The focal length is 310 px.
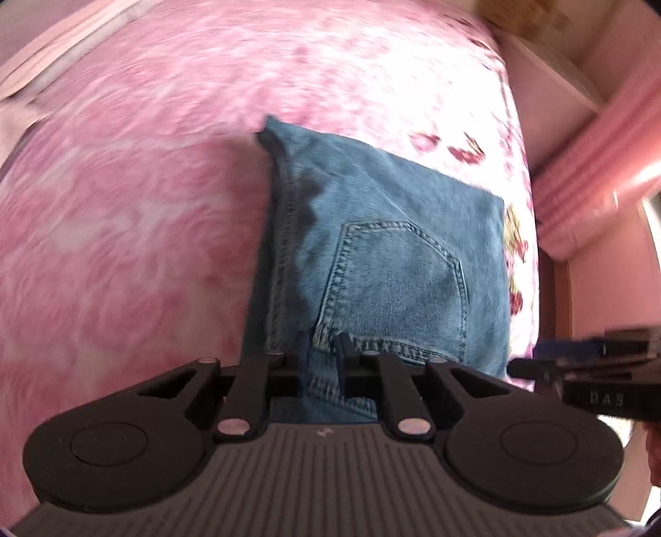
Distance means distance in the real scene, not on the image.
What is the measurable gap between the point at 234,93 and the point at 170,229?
0.217 metres

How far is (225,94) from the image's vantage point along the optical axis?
360mm

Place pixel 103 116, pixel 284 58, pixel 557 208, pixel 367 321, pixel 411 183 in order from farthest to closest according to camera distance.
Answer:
1. pixel 557 208
2. pixel 284 58
3. pixel 103 116
4. pixel 411 183
5. pixel 367 321

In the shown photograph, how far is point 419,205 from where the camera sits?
27.2 centimetres

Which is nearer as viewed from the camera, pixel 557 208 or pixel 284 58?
pixel 284 58

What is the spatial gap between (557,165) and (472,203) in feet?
3.372

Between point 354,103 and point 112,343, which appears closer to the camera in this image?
point 112,343

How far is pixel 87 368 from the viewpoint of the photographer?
0.215m

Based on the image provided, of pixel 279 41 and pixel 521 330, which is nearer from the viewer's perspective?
pixel 521 330

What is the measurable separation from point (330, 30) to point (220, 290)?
503 mm

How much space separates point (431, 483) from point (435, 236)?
0.230 metres

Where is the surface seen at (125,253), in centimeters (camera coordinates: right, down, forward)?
(-20.0, -1.3, 26.3)

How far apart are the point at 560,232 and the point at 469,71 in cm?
77.5

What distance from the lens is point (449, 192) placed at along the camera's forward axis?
291 millimetres

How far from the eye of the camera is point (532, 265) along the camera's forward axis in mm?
288

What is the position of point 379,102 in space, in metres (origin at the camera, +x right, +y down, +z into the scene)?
(0.070, -0.216, 0.363)

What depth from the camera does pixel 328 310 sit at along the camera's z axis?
7.50 inches

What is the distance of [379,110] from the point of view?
0.356 m

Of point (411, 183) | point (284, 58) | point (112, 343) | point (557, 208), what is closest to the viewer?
point (112, 343)

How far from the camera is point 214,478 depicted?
0.146ft

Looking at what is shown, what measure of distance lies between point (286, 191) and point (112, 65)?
49.8cm

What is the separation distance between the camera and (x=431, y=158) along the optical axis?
329 mm

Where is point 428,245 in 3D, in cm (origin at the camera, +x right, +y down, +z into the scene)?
(8.3, -1.7, 24.4)
